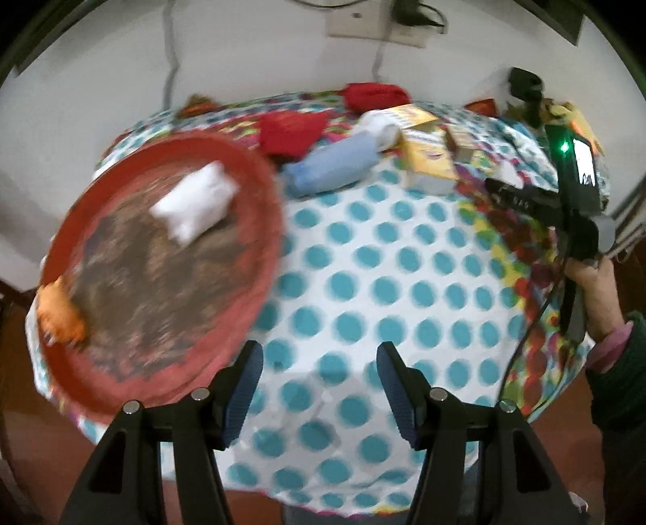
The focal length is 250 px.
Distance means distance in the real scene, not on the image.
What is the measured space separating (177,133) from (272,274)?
0.324 meters

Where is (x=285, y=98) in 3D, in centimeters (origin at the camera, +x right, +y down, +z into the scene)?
(-5.6, -30.0, 33.2)

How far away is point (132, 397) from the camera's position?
149mm

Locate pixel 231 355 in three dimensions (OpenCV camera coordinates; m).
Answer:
(-0.052, 0.046, 0.138)

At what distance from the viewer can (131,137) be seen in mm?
268

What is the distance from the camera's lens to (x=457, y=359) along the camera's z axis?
172 millimetres

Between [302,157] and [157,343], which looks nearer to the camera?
[157,343]

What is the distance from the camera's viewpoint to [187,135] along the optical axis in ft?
0.770

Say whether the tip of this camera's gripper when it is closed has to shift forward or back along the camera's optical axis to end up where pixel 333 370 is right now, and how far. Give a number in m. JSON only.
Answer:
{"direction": "forward", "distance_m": 0.040}

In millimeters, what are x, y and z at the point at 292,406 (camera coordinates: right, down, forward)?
(-19, 91, 159)

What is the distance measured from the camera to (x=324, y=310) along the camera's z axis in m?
0.189

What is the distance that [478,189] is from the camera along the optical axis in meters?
0.254

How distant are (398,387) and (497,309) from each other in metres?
0.175

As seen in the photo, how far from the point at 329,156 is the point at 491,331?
0.729ft

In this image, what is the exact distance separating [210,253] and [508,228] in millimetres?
328

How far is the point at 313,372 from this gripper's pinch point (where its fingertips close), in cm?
5.1

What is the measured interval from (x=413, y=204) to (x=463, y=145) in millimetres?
136

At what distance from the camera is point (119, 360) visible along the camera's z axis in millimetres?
162

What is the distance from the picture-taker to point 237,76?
0.292m

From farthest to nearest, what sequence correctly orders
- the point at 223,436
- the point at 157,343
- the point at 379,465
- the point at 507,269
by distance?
the point at 507,269 > the point at 157,343 > the point at 379,465 > the point at 223,436

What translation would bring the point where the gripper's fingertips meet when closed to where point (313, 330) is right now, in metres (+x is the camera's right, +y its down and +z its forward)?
(-0.004, 0.004, 0.052)

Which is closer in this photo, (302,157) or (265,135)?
(265,135)

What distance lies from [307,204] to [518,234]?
255 millimetres

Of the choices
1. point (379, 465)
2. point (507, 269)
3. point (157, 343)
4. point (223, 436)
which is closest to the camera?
point (223, 436)

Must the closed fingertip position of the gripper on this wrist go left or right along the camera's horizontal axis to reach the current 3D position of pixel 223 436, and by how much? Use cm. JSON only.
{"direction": "left", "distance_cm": 2.9}

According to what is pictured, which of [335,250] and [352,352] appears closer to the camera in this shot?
[352,352]

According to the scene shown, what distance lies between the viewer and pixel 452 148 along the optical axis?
27.5 centimetres
